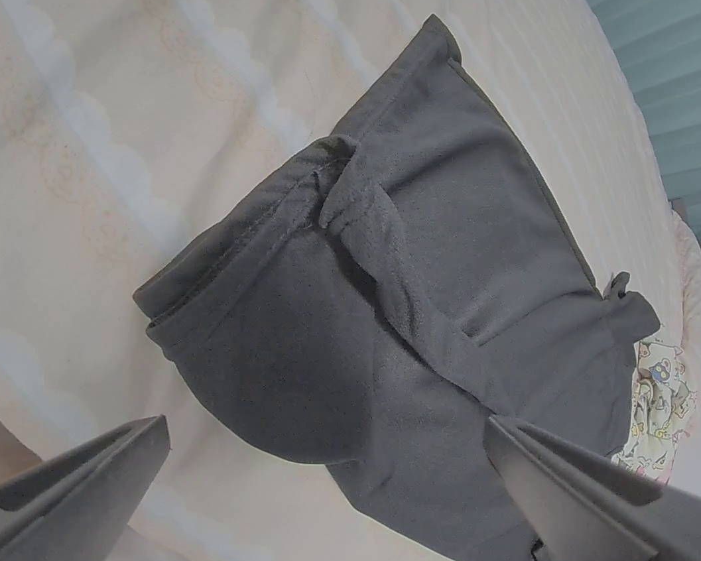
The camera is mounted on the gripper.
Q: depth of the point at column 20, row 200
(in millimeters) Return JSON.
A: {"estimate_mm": 90}
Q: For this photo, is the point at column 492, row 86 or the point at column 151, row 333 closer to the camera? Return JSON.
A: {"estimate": "point at column 151, row 333"}
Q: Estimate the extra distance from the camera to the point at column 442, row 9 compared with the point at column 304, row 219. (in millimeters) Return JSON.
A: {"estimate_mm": 98}
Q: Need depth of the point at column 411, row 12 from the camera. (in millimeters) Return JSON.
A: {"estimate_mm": 220}
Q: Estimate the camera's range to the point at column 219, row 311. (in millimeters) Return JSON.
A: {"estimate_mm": 122}
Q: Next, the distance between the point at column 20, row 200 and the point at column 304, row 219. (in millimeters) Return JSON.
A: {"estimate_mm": 114}
